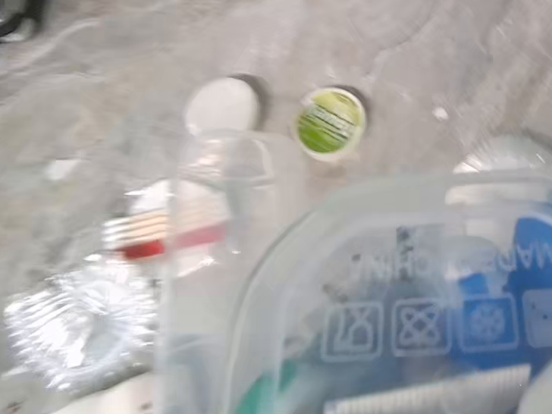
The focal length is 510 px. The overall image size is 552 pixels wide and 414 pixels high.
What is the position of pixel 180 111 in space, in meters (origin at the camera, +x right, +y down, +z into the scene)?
(-0.059, -0.062, 0.381)

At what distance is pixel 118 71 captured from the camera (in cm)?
40.8

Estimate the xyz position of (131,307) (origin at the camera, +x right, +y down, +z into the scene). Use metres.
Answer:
(-0.074, 0.050, 0.347)

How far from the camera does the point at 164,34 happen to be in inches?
16.06

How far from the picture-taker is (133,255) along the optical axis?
35.6cm

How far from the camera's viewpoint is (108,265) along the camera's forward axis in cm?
35.8

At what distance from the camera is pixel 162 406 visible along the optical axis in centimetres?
31.2

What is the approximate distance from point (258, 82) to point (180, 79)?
0.06 m

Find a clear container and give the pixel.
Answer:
(465, 308)

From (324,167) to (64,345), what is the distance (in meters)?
0.17

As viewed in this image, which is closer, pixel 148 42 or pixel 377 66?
pixel 377 66

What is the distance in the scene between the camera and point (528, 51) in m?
0.31

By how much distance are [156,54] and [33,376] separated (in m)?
0.20

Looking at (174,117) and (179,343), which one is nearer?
(179,343)

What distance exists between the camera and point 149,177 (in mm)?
371

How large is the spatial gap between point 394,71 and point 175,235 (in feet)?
0.55

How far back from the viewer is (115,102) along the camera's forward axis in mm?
400

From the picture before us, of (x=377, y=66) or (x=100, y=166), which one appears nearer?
(x=377, y=66)
